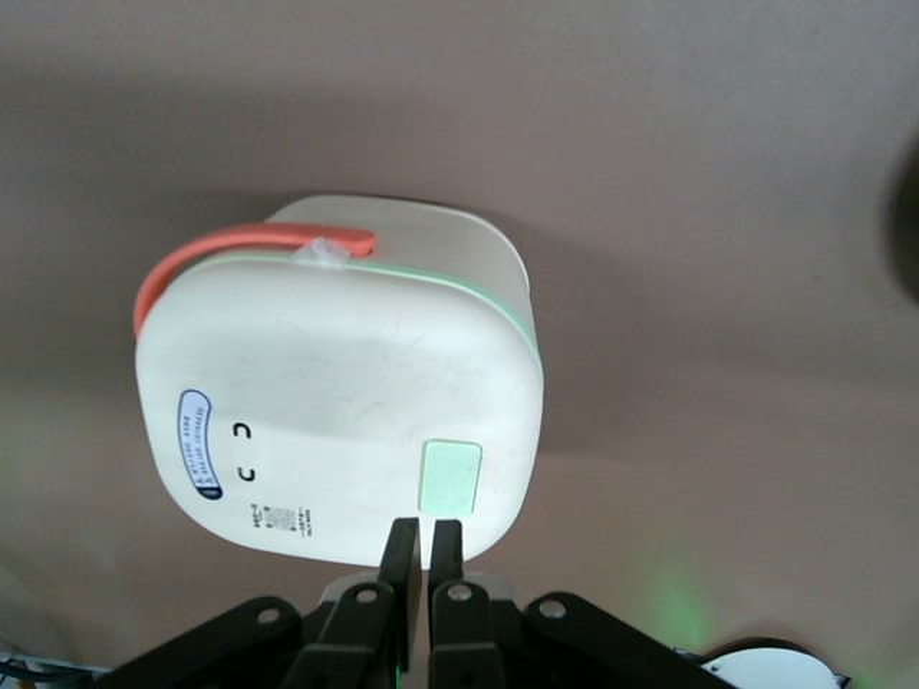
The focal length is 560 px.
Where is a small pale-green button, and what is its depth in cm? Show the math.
Position in the image: (451, 462)
Edge pixels: (420, 476), (478, 481)
Span in pixels = √((478 - 420)² + (481 - 476)²) = 58 px
True span ≈ 2.6 cm
Depth = focal length × true span / span in pixels = 560 × 2.6 / 58 = 25.1 cm
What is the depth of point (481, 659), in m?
0.08
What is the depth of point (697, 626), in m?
0.56
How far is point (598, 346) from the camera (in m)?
0.42
